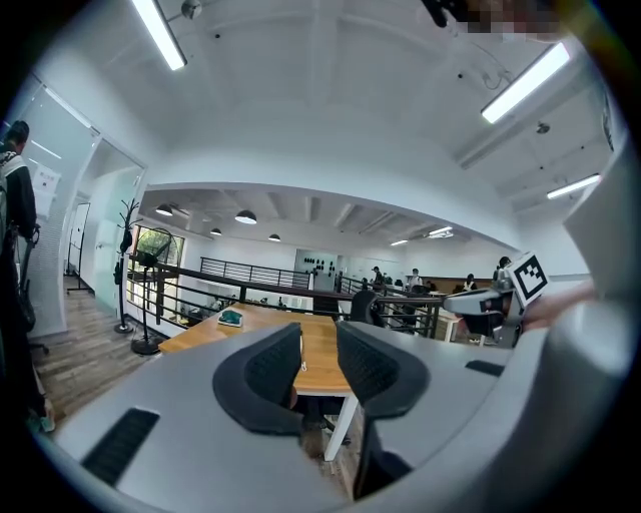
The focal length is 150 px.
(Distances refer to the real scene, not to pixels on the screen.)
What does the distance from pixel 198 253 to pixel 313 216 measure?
20.902ft

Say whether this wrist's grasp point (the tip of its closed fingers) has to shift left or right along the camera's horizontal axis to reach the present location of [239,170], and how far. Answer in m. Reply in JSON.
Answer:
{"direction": "left", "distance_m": 1.017}

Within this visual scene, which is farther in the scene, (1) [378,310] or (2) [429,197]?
(2) [429,197]

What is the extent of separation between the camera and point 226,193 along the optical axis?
15.656 ft

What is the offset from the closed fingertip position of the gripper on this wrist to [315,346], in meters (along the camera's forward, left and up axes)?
(0.739, 0.023, -0.544)

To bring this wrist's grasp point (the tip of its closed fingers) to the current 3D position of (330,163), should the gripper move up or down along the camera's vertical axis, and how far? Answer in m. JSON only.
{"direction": "up", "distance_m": 1.174}

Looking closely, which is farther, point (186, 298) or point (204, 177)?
point (186, 298)

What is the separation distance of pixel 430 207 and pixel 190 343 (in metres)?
2.842

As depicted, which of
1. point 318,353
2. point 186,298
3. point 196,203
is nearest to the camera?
point 318,353

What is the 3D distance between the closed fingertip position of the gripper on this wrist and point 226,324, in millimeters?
1108

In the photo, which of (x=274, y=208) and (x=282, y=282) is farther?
(x=282, y=282)

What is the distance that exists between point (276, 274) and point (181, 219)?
4858 millimetres

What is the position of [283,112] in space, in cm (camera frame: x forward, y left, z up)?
(180.6, 52.9, 212.4)

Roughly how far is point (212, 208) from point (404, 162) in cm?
727.9

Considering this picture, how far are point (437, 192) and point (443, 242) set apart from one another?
4470 millimetres

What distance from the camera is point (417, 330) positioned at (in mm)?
2001

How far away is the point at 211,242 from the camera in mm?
7034

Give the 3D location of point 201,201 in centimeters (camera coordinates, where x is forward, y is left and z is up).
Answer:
(522.9, 487.0, 204.2)

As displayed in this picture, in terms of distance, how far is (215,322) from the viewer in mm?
878

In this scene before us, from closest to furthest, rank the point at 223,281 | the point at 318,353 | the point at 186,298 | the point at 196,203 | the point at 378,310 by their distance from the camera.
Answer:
the point at 318,353, the point at 378,310, the point at 223,281, the point at 196,203, the point at 186,298

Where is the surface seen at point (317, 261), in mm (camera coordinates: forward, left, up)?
(8139, 23, -560)

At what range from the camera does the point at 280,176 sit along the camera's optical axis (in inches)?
67.33

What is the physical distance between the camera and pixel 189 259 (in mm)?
6206

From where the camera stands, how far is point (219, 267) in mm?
7095

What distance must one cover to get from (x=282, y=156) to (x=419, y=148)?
7.191ft

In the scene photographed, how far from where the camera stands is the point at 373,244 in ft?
26.110

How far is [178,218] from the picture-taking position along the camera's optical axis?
426.7 centimetres
